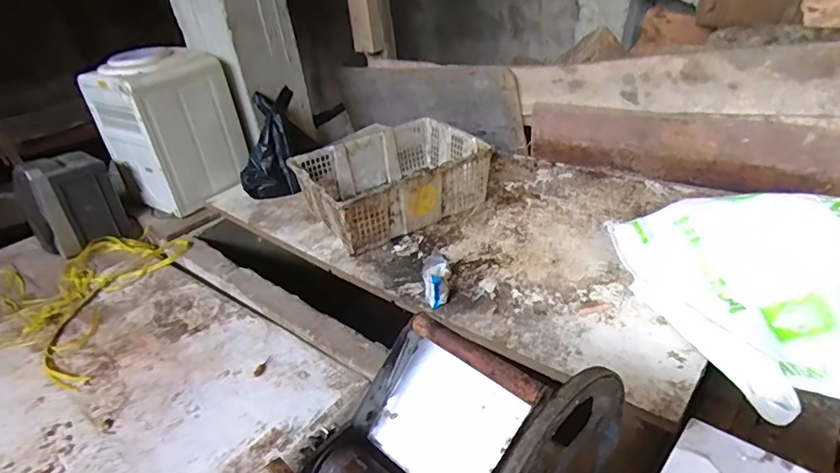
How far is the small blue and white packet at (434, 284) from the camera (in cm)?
109.8
